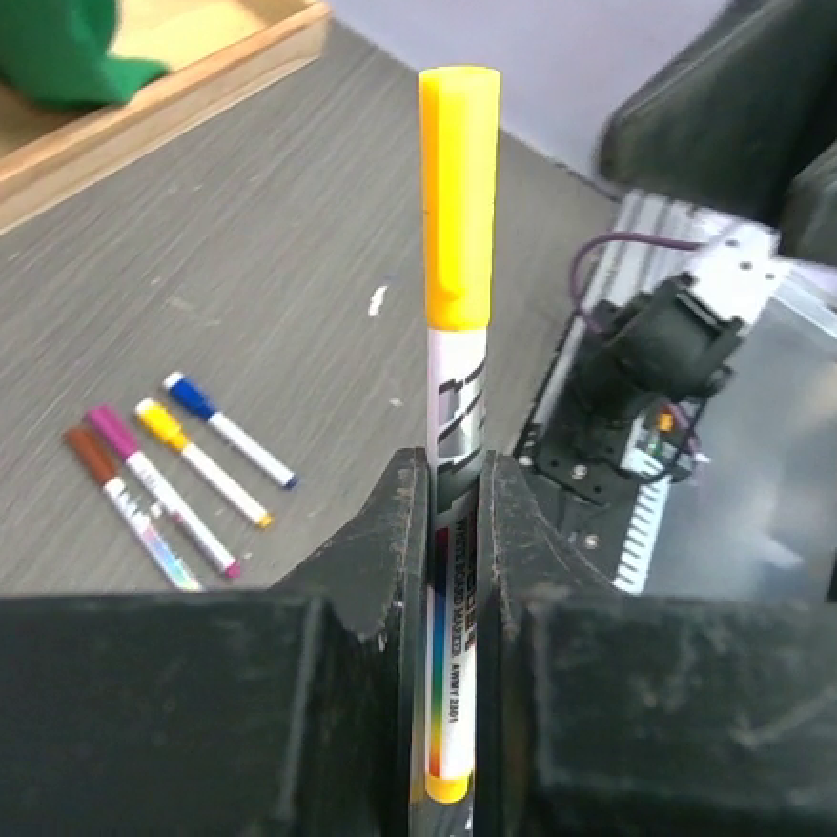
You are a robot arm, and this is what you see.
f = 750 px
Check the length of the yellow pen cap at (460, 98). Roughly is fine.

~4 centimeters.

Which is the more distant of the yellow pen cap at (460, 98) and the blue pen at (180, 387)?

The blue pen.

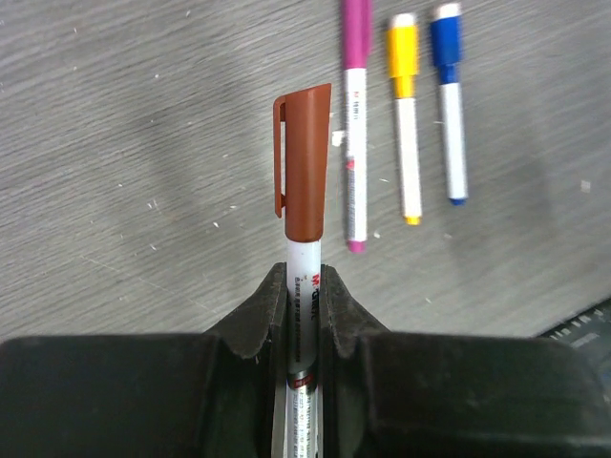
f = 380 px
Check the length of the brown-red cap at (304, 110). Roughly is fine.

~4 centimeters.

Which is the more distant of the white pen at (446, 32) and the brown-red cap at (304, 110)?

The white pen.

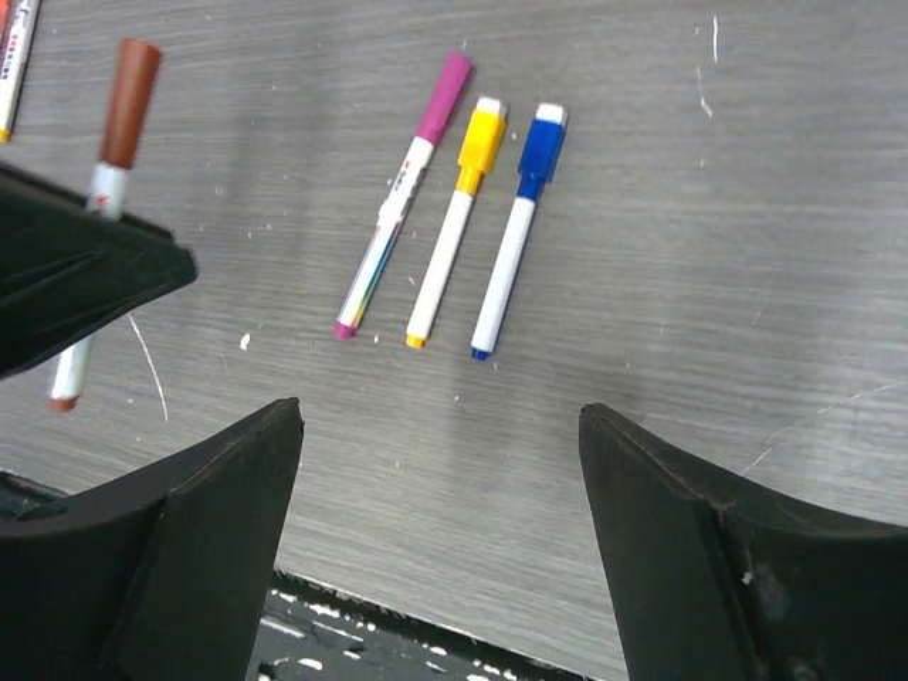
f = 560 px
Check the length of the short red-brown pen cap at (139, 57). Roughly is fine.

~4 centimeters.

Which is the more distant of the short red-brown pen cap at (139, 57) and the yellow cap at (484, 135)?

The yellow cap.

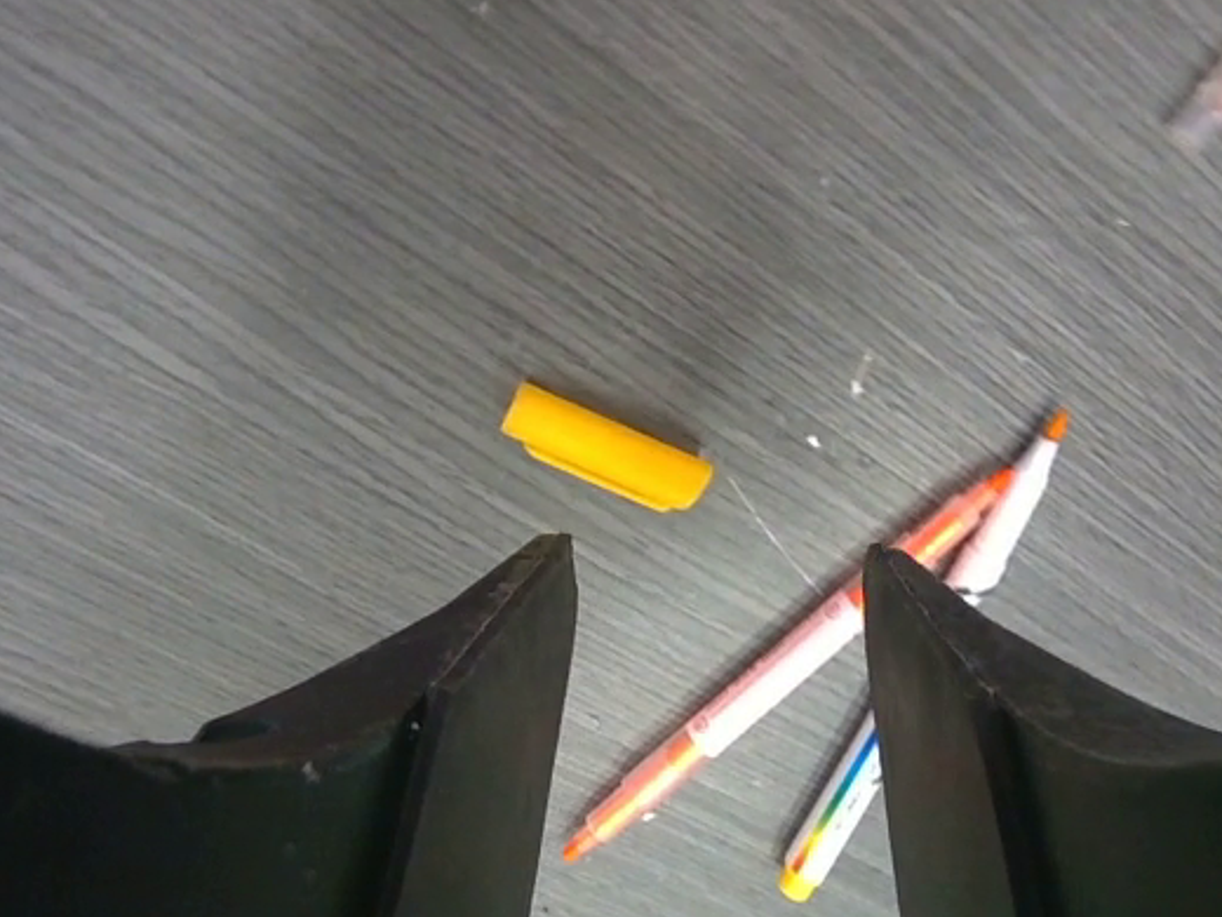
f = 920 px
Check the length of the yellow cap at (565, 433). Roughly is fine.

~4 centimeters.

